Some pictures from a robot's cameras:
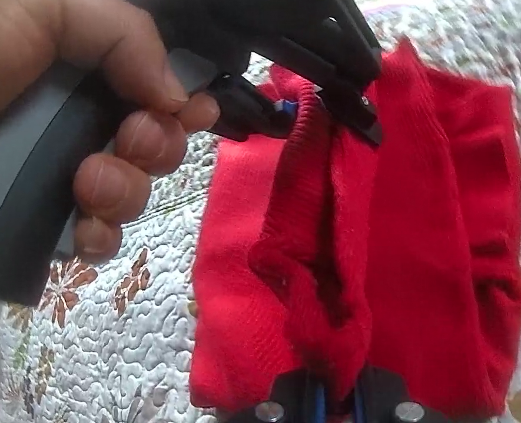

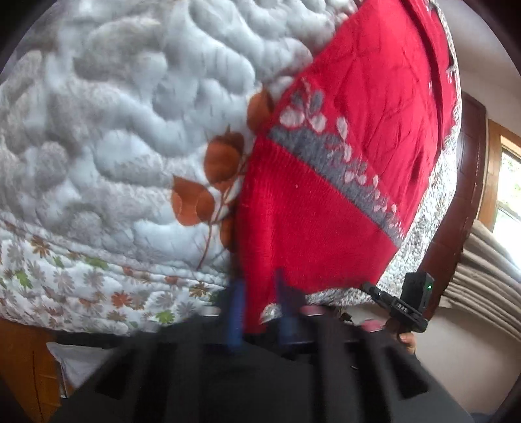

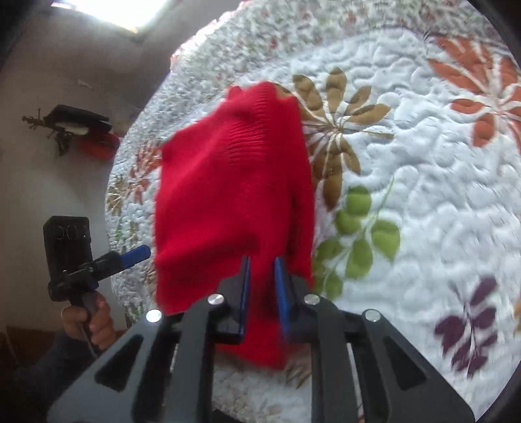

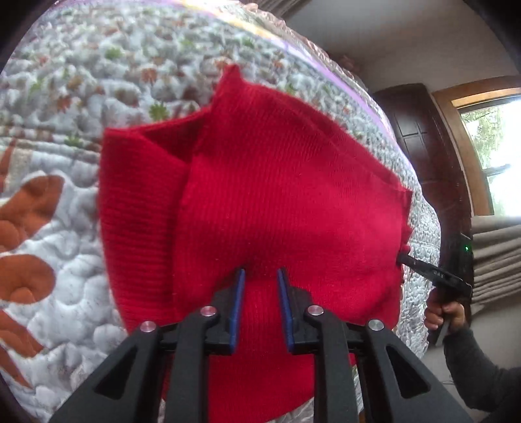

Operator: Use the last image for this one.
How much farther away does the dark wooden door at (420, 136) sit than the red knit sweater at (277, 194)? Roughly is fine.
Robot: The camera's distance to the dark wooden door at (420, 136) is greater than its distance to the red knit sweater at (277, 194) by 0.82 m.
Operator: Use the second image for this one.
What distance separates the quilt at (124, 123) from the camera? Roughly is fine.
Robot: The depth of the quilt at (124, 123) is 0.05 m.
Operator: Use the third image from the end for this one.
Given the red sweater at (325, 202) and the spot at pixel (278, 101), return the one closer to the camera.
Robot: Depth-wise, of the red sweater at (325, 202) and the spot at pixel (278, 101), the nearer is the spot at pixel (278, 101).
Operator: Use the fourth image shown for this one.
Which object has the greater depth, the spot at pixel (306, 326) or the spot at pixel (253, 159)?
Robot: Measured from the camera, the farther of the spot at pixel (306, 326) and the spot at pixel (253, 159) is the spot at pixel (253, 159).
